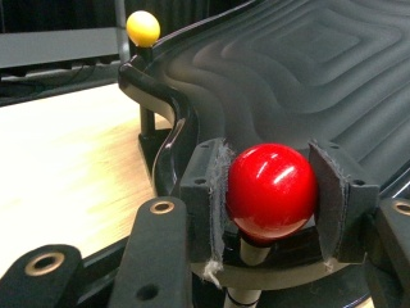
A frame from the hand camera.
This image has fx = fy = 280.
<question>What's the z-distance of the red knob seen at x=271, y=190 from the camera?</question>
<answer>Somewhere near 8.2 centimetres.</answer>
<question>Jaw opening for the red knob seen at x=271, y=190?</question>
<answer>Best guess: 2.8 centimetres.</answer>
